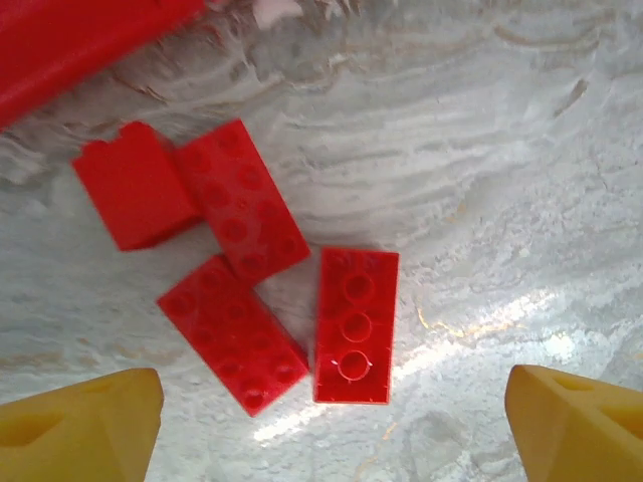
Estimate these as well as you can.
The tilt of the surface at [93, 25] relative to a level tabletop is 47°.
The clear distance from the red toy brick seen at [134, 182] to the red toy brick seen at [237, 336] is 0.015m.
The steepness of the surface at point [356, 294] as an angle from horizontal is 5°.
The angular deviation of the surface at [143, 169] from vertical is 89°.
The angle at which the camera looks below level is 86°.
